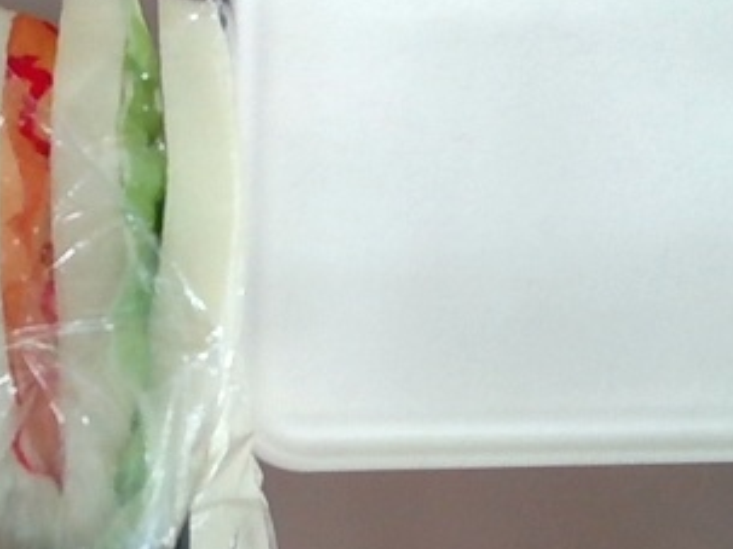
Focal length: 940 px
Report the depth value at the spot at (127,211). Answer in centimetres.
13.1 cm
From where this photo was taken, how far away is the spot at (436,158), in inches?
13.5 in
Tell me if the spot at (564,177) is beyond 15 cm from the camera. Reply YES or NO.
YES
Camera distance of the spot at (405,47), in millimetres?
326 mm
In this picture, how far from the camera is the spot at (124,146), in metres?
0.134 m
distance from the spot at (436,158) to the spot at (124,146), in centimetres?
22.0 cm
